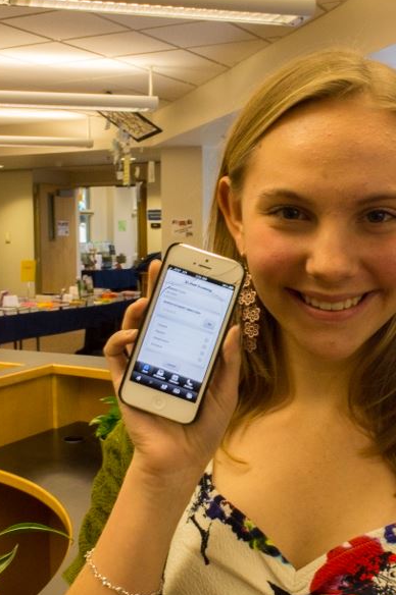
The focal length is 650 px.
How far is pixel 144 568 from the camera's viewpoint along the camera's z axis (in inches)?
31.0

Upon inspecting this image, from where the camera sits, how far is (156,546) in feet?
2.60

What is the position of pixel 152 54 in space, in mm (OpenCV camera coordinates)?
(-383, -2052, 5476)

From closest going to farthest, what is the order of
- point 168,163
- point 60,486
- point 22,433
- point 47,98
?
point 60,486, point 22,433, point 47,98, point 168,163

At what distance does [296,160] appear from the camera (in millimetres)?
800

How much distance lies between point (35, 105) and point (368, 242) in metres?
4.94

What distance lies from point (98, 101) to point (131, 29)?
2.05 feet

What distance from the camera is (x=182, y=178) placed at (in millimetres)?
8336

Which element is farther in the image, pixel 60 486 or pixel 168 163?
pixel 168 163

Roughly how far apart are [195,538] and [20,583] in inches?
80.4

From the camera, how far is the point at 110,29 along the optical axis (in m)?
4.72

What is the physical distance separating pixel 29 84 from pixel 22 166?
4769mm

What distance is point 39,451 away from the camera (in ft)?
8.00

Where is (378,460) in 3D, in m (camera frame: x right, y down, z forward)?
(0.25, 0.23, 0.91)

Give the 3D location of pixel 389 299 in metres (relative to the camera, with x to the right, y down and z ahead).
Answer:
(0.24, 0.00, 0.81)

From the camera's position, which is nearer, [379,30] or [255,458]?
[255,458]

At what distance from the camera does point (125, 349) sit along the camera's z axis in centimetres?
90

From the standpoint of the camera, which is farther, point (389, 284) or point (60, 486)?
point (60, 486)

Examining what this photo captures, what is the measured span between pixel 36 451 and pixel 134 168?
912cm

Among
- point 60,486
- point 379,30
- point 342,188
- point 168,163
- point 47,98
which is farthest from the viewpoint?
point 168,163

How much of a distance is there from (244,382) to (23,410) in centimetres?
176

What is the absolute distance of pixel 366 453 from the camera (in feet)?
3.01

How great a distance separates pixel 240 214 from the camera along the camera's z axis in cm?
96
